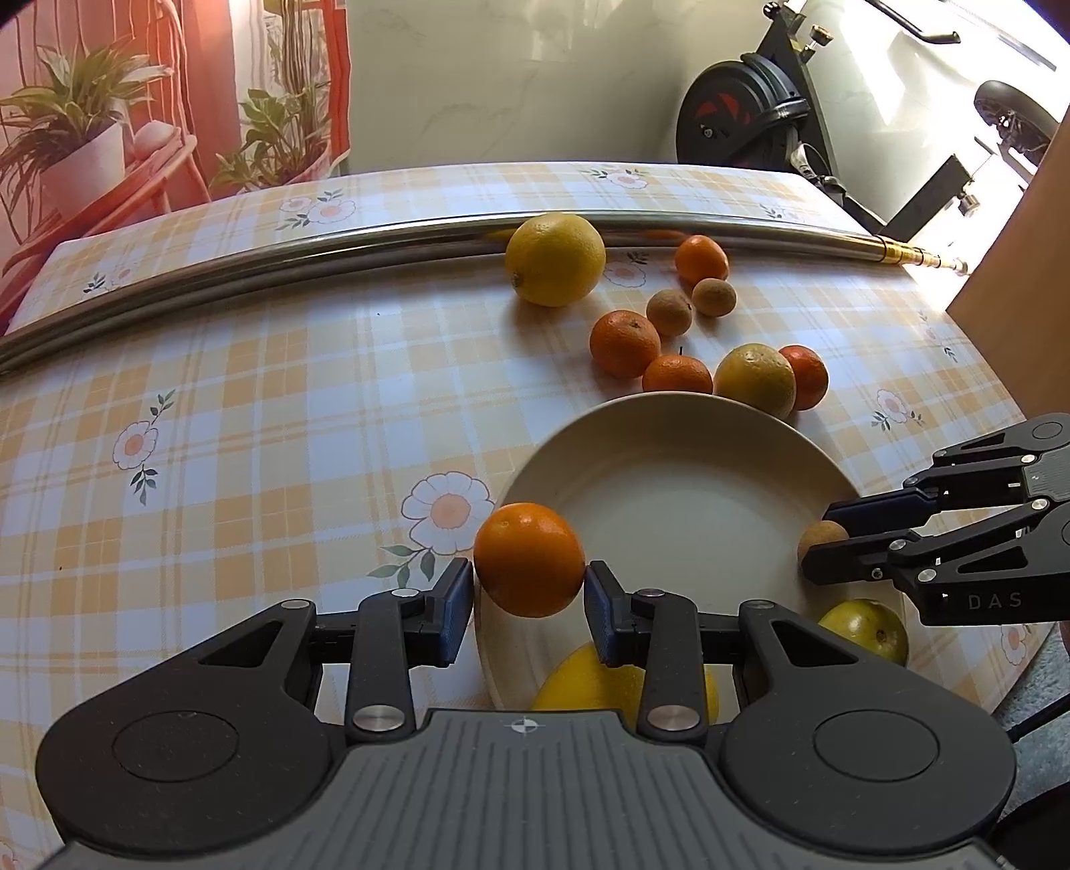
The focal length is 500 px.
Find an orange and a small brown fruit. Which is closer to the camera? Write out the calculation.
Orange: pixel (529, 560), depth ≈ 13.9 cm
Small brown fruit: pixel (670, 309), depth ≈ 27.7 cm
Comparison: 13.9 < 27.7
Answer: orange
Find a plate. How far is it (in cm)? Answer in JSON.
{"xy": [696, 496], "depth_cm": 22.8}
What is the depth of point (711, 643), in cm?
9.1
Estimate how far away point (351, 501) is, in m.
0.21
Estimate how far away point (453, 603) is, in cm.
11.4
